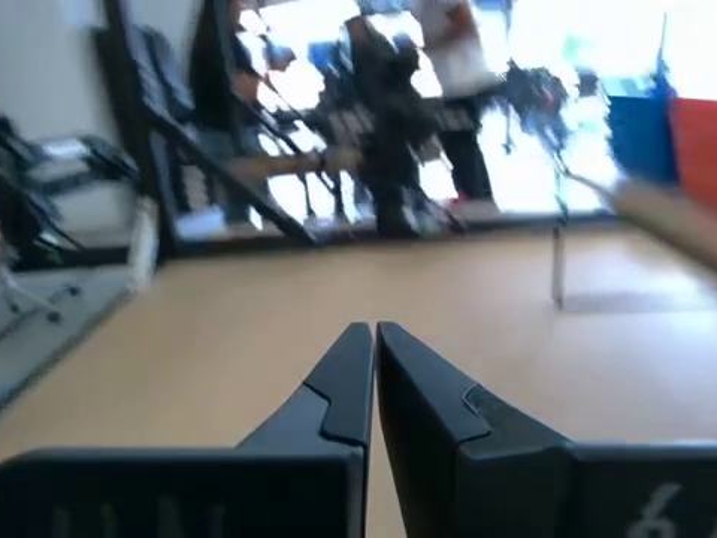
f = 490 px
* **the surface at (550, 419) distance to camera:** 34.9 cm
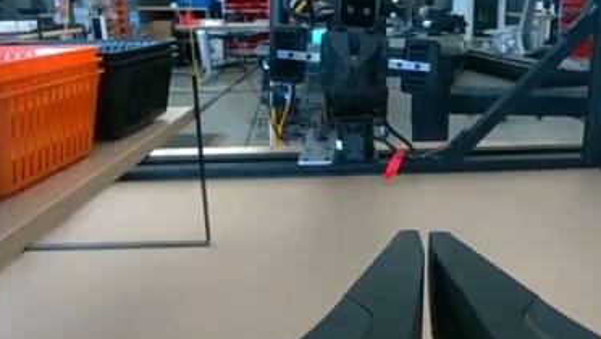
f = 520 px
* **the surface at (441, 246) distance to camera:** 9.4 cm
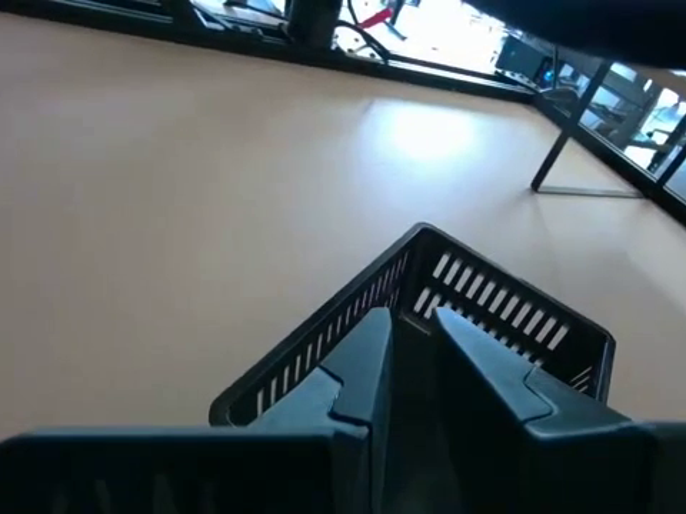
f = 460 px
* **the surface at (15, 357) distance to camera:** 18.9 cm
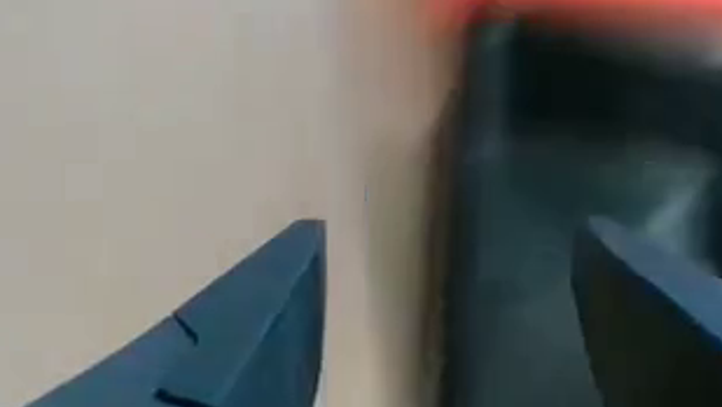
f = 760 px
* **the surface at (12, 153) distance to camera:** 32.0 cm
